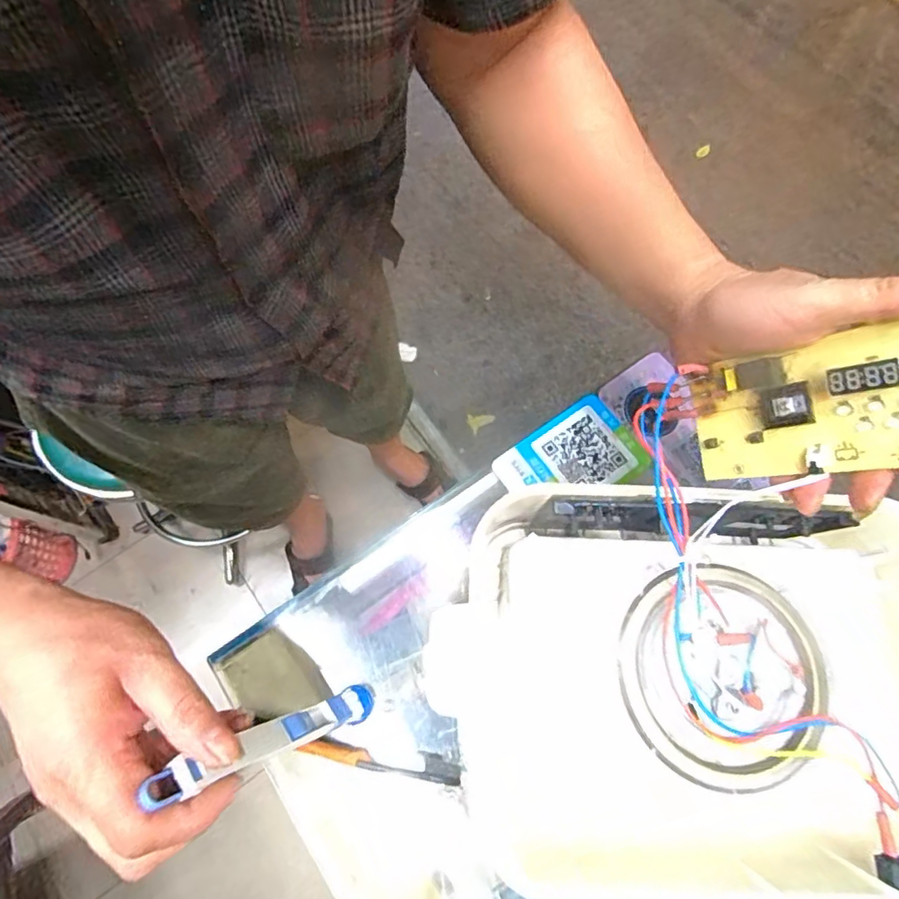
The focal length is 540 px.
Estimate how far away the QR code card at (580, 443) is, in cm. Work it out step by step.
Opposite edges: (509, 491), (616, 416)
Physical span across the line of sight ≈ 12.0 cm
Span in pixels = √((616 − 509)² + (491 − 416)²) = 131 px
Depth = focal length × physical span ÷ span in pixels = 540 × 12.0 ÷ 131 = 49.5 cm
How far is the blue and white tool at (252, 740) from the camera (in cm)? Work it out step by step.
Opposite edges: (135, 799), (374, 693)
Physical span across the line of sight ≈ 15.4 cm
Span in pixels = √((374 − 135)² + (799 − 693)²) = 261 px
Depth = focal length × physical span ÷ span in pixels = 540 × 15.4 ÷ 261 = 31.9 cm
